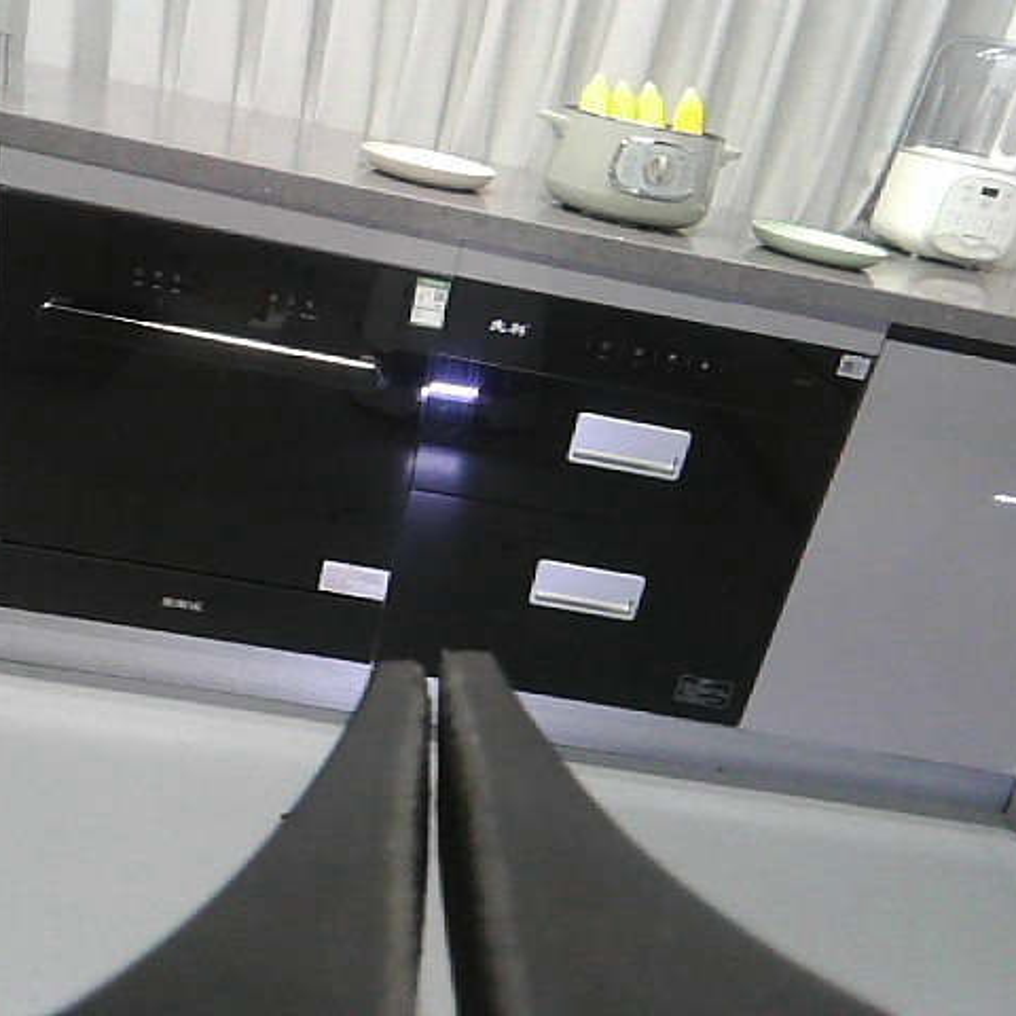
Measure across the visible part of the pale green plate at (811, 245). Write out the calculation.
True span: about 18.0 cm
Edges: (754, 232), (882, 261)
Span in pixels = sqrt((882 - 754)^2 + (261 - 232)^2) = 131 px
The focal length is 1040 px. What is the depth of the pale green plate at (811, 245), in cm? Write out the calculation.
Distance from the camera = focal length * true span / span in pixels = 1040 * 18.0 / 131 = 142.9 cm
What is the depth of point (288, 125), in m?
1.777
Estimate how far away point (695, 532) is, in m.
1.529
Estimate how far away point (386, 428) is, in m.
1.453
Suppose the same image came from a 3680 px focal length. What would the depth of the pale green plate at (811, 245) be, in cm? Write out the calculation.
Distance from the camera = focal length * true span / span in pixels = 3680 * 18.0 / 131 = 505.6 cm
